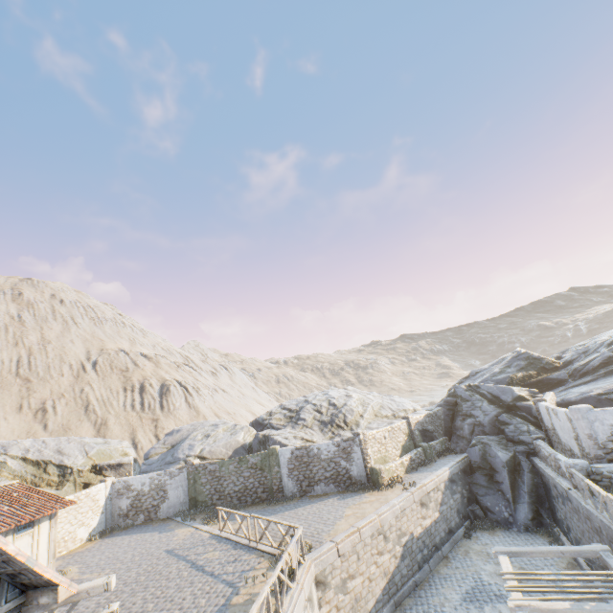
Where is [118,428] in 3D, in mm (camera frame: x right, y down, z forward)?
(-25887, 16797, 42156)

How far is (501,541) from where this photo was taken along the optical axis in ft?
54.0

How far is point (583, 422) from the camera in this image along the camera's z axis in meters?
13.2

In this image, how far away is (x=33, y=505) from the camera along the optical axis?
565 inches

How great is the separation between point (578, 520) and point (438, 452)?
430 inches

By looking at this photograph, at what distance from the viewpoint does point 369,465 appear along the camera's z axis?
19.4m

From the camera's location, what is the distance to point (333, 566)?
11898mm

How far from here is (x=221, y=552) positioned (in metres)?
13.8

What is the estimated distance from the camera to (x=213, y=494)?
21.1 m

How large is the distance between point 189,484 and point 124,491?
14.8 ft

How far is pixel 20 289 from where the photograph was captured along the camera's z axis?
69.5 metres

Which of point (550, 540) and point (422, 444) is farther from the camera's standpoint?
point (422, 444)

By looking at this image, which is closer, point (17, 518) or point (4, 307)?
point (17, 518)

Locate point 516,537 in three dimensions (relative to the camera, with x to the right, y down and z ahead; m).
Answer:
(11.35, 12.49, 16.55)

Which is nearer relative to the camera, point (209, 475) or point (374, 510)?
point (374, 510)

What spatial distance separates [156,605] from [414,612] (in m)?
10.1

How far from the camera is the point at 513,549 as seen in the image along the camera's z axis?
10117 mm

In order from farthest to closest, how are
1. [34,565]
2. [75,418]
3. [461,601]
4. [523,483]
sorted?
[75,418] → [523,483] → [461,601] → [34,565]

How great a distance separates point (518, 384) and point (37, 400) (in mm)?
59382

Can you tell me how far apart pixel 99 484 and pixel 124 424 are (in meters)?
25.3

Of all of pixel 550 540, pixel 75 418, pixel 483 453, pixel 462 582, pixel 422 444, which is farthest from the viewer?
pixel 75 418

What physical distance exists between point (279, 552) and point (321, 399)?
20493 millimetres

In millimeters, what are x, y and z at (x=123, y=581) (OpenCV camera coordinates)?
(-7672, 11518, 12820)
